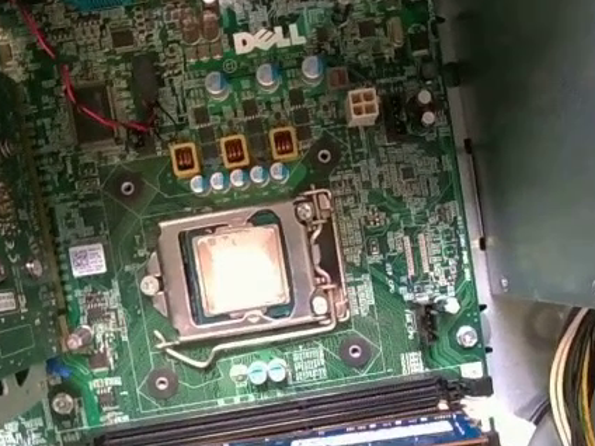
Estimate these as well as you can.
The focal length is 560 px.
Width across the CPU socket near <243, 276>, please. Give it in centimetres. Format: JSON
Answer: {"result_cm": 5.1}
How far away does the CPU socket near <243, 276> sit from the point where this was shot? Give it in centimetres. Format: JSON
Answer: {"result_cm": 20.6}
